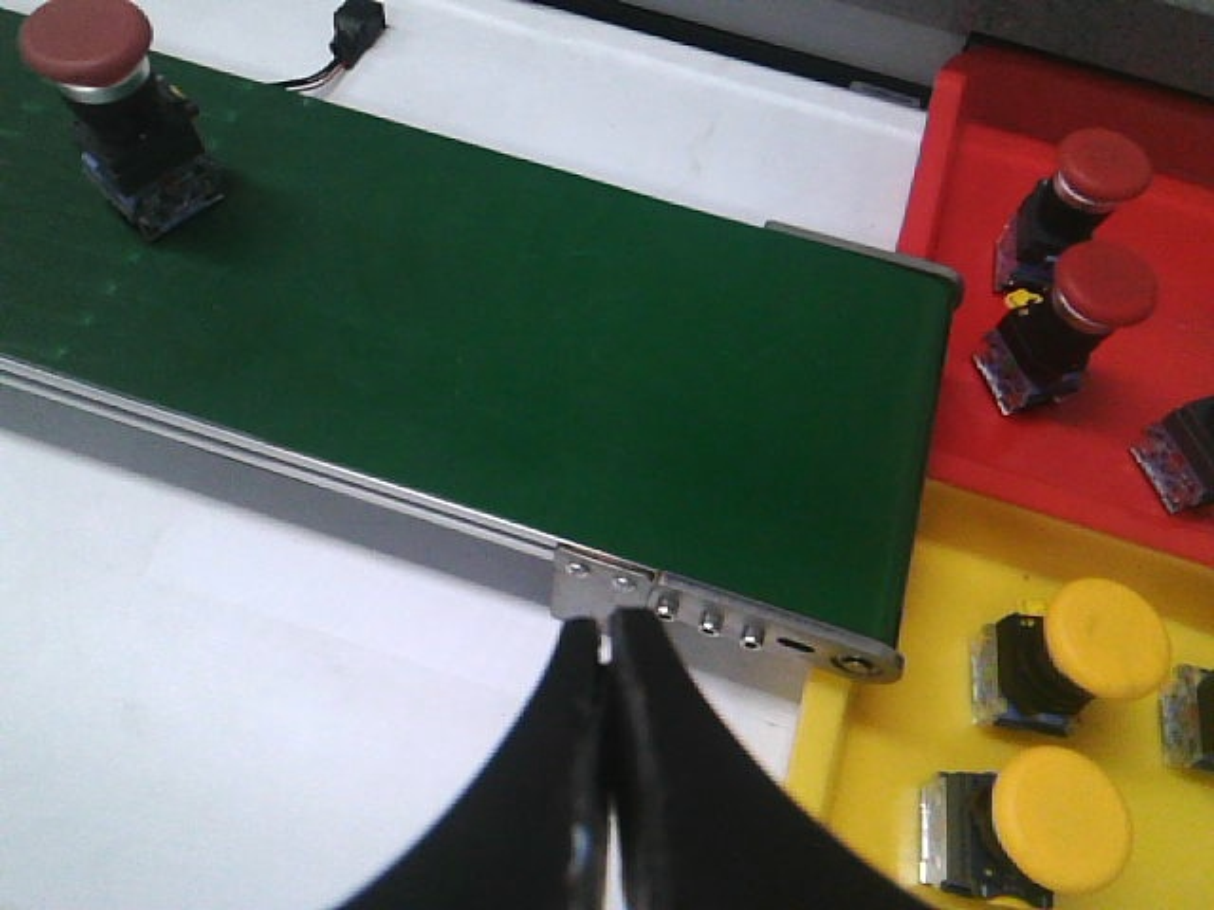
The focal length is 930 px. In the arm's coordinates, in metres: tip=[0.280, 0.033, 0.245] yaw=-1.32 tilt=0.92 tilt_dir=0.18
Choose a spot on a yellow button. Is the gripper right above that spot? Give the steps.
Yellow button: pixel (1059, 814)
Where the gripper would land: (565, 896)
Offset right in the image ≈ 0.133 m
Offset up in the image ≈ 0.011 m
Image right, in the arm's axes = (cos(yaw), sin(yaw)) = (cos(-1.32), sin(-1.32)) = (0.248, -0.969)
Image up, in the arm's axes = (-sin(yaw), cos(yaw)) = (0.969, 0.248)
Move = offset right × image right + offset up × image up = 0.133 × (0.248, -0.969) + 0.011 × (0.969, 0.248) = (0.044, -0.126) m
Target = tip + move = (0.280, 0.033) + (0.044, -0.126) = (0.324, -0.093) m
Length of the move = √(0.044² + (-0.126)²) = 0.133 m
Lined up (within 0.02 m)? 0.133 ≥ 0.02, so no
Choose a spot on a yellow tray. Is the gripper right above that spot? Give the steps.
Yellow tray: pixel (993, 558)
Where the gripper would land: (565, 896)
Offset right in the image ≈ 0.169 m
Offset up in the image ≈ 0.118 m
Image right, in the arm's axes = (cos(yaw), sin(yaw)) = (cos(-1.32), sin(-1.32)) = (0.248, -0.969)
Image up, in the arm's axes = (-sin(yaw), cos(yaw)) = (0.969, 0.248)
Move = offset right × image right + offset up × image up = 0.169 × (0.248, -0.969) + 0.118 × (0.969, 0.248) = (0.156, -0.134) m
Target = tip + move = (0.280, 0.033) + (0.156, -0.134) = (0.436, -0.101) m
Length of the move = √(0.156² + (-0.134)²) = 0.206 m
Lined up (within 0.02 m)? 0.206 ≥ 0.02, so no
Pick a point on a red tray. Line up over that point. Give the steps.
Red tray: pixel (1055, 459)
Where the gripper would land: (565, 896)
Offset right in the image ≈ 0.206 m
Offset up in the image ≈ 0.163 m
Image right, in the arm's axes = (cos(yaw), sin(yaw)) = (cos(-1.32), sin(-1.32)) = (0.248, -0.969)
Image up, in the arm's axes = (-sin(yaw), cos(yaw)) = (0.969, 0.248)
Move = offset right × image right + offset up × image up = 0.206 × (0.248, -0.969) + 0.163 × (0.969, 0.248) = (0.209, -0.159) m
Target = tip + move = (0.280, 0.033) + (0.209, -0.159) = (0.489, -0.126) m
Length of the move = √(0.209² + (-0.159)²) = 0.263 m
Lined up already (within 0.02 m)? 0.263 ≥ 0.02, so no
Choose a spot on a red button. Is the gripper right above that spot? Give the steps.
Red button: pixel (1103, 279)
Where the gripper would land: (565, 896)
Offset right in the image ≈ 0.194 m
Offset up in the image ≈ 0.195 m
Image right, in the arm's axes = (cos(yaw), sin(yaw)) = (cos(-1.32), sin(-1.32)) = (0.248, -0.969)
Image up, in the arm's axes = (-sin(yaw), cos(yaw)) = (0.969, 0.248)
Move = offset right × image right + offset up × image up = 0.194 × (0.248, -0.969) + 0.195 × (0.969, 0.248) = (0.237, -0.140) m
Target = tip + move = (0.280, 0.033) + (0.237, -0.140) = (0.517, -0.107) m
Length of the move = √(0.237² + (-0.140)²) = 0.275 m
Lined up (within 0.02 m)? 0.275 ≥ 0.02, so no
